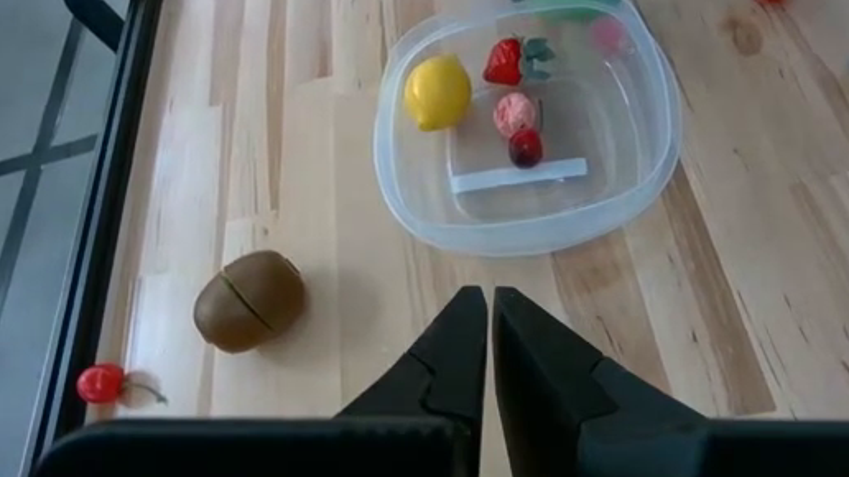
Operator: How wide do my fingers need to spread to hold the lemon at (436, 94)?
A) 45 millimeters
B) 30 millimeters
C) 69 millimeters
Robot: A
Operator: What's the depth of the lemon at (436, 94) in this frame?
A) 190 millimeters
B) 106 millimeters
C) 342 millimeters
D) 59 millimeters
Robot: C
